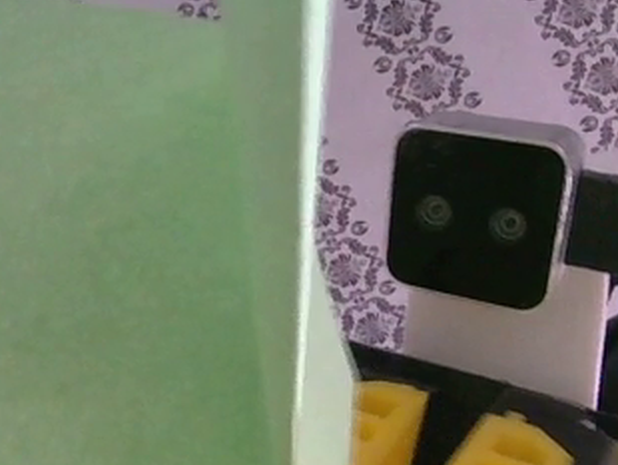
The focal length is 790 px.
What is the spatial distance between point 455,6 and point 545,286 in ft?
1.708

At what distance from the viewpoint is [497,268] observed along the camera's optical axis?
0.190 m

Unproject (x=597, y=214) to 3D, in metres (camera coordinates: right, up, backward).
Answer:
(0.065, 0.004, -0.181)

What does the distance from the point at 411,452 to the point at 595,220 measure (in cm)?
6.8

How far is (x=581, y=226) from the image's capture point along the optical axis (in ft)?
0.599

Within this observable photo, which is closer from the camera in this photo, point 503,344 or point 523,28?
point 503,344

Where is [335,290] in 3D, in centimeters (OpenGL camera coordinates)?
(2.4, -5.3, -71.2)

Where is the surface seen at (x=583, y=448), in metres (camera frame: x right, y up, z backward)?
(0.055, -0.044, -0.159)

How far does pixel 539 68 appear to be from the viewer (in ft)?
2.177

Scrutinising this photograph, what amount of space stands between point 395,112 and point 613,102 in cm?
17.9

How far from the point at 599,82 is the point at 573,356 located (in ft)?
1.723

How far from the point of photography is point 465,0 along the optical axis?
0.661 m

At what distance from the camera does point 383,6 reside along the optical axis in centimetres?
66.9

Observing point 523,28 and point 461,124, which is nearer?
point 461,124

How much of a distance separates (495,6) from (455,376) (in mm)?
529

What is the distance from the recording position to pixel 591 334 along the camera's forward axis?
0.614ft

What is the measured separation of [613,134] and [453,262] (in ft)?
1.725

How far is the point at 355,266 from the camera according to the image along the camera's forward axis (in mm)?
707

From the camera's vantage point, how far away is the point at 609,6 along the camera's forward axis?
2.132 ft

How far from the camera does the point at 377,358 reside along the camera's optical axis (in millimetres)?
199
